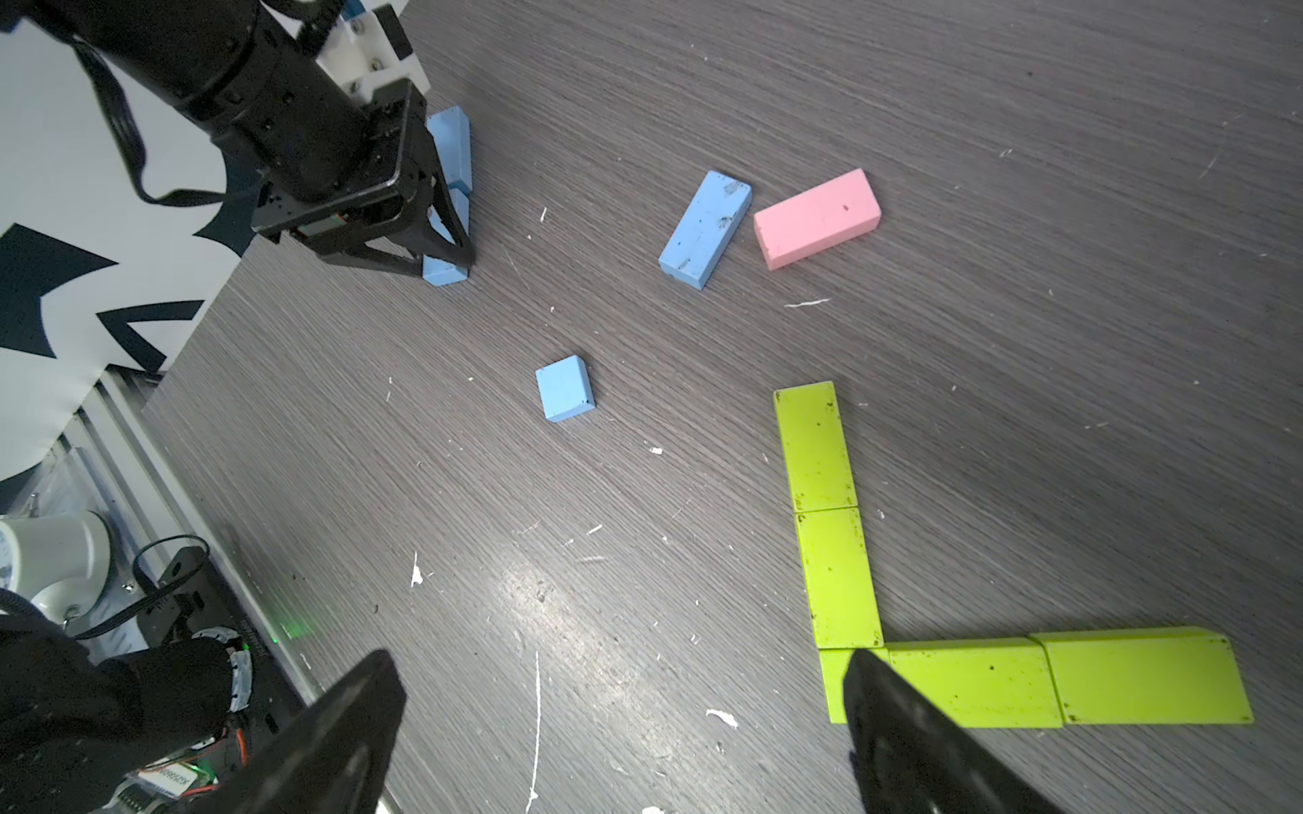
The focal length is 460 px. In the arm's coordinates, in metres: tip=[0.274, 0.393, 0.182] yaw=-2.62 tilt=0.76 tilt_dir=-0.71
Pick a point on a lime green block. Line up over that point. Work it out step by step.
Lime green block: at (1156, 673)
Spot straight below the gripper: (726, 583)
Error right in the picture ≈ 0.168 m
Error up in the picture ≈ -0.024 m
Picture right, in the arm's axes = (cos(yaw), sin(yaw)) = (cos(-2.62), sin(-2.62)) = (-0.867, -0.498)
Picture up, in the arm's axes = (-sin(yaw), cos(yaw)) = (0.498, -0.867)
Move = error right × picture right + error up × picture up = 0.168 × (-0.867, -0.498) + (-0.024) × (0.498, -0.867) = (-0.158, -0.063) m
Target = tip + move = (0.274, 0.393) + (-0.158, -0.063) = (0.116, 0.330) m
Distance to move = √((-0.158)² + (-0.063)²) = 0.170 m
Lined up to begin with (within 0.02 m)? 0.170 ≥ 0.02, so no
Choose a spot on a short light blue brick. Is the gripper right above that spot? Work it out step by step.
Short light blue brick: at (450, 125)
Spot straight below the gripper: (726, 583)
Error right in the picture ≈ -0.190 m
Error up in the picture ≈ 0.303 m
Picture right, in the arm's axes = (cos(yaw), sin(yaw)) = (cos(-2.62), sin(-2.62)) = (-0.867, -0.498)
Picture up, in the arm's axes = (-sin(yaw), cos(yaw)) = (0.498, -0.867)
Move = error right × picture right + error up × picture up = -0.190 × (-0.867, -0.498) + 0.303 × (0.498, -0.867) = (0.316, -0.168) m
Target = tip + move = (0.274, 0.393) + (0.316, -0.168) = (0.590, 0.225) m
Distance to move = √(0.316² + (-0.168)²) = 0.358 m
Lined up (within 0.02 m)? 0.358 ≥ 0.02, so no
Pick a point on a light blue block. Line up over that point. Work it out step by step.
Light blue block: at (712, 218)
Spot straight below the gripper: (726, 583)
Error right in the picture ≈ 0.003 m
Error up in the picture ≈ 0.192 m
Picture right, in the arm's axes = (cos(yaw), sin(yaw)) = (cos(-2.62), sin(-2.62)) = (-0.867, -0.498)
Picture up, in the arm's axes = (-sin(yaw), cos(yaw)) = (0.498, -0.867)
Move = error right × picture right + error up × picture up = 0.003 × (-0.867, -0.498) + 0.192 × (0.498, -0.867) = (0.093, -0.168) m
Target = tip + move = (0.274, 0.393) + (0.093, -0.168) = (0.367, 0.225) m
Distance to move = √(0.093² + (-0.168)²) = 0.192 m
Lined up to begin with (within 0.02 m)? 0.192 ≥ 0.02, so no
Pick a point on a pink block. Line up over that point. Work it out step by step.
Pink block: at (835, 213)
Spot straight below the gripper: (726, 583)
Error right in the picture ≈ 0.069 m
Error up in the picture ≈ 0.182 m
Picture right, in the arm's axes = (cos(yaw), sin(yaw)) = (cos(-2.62), sin(-2.62)) = (-0.867, -0.498)
Picture up, in the arm's axes = (-sin(yaw), cos(yaw)) = (0.498, -0.867)
Move = error right × picture right + error up × picture up = 0.069 × (-0.867, -0.498) + 0.182 × (0.498, -0.867) = (0.031, -0.192) m
Target = tip + move = (0.274, 0.393) + (0.031, -0.192) = (0.305, 0.201) m
Distance to move = √(0.031² + (-0.192)²) = 0.194 m
Lined up to begin with (within 0.02 m)? 0.194 ≥ 0.02, so no
